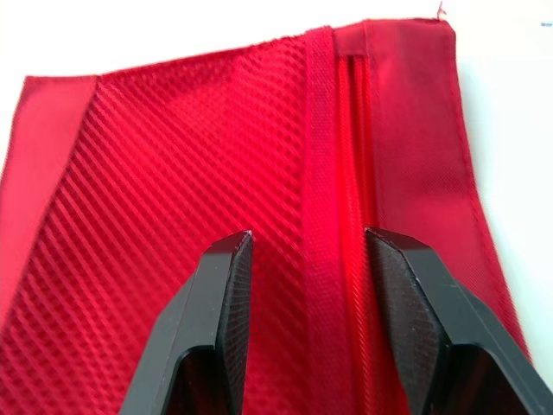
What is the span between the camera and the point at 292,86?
0.12 metres

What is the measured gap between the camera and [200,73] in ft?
0.45

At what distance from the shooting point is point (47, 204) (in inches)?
4.98

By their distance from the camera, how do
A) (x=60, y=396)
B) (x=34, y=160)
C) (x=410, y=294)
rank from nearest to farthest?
(x=410, y=294) → (x=60, y=396) → (x=34, y=160)

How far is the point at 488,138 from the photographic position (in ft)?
0.40

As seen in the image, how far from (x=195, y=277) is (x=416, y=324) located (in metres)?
0.04

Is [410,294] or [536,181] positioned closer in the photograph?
[410,294]

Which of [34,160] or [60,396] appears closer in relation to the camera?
[60,396]

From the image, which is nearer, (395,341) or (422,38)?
(395,341)

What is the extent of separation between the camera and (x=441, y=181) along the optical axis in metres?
0.10

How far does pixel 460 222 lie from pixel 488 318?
0.143ft

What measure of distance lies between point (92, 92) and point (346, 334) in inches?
5.56

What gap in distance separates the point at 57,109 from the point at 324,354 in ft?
0.49

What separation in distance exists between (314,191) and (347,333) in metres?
0.04

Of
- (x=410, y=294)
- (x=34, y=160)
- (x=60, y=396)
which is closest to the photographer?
(x=410, y=294)

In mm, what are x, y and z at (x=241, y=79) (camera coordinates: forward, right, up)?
(127, -14, 49)

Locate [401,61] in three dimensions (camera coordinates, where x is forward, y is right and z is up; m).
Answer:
(0.112, 0.041, 0.049)

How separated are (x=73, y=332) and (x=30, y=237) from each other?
0.139ft

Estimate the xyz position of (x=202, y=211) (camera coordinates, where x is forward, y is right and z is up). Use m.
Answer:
(0.115, -0.025, -0.001)

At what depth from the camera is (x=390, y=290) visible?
0.260 feet

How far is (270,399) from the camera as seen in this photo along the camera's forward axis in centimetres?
8.4

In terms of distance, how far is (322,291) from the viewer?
9.1 centimetres

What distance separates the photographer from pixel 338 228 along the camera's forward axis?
9.8 cm
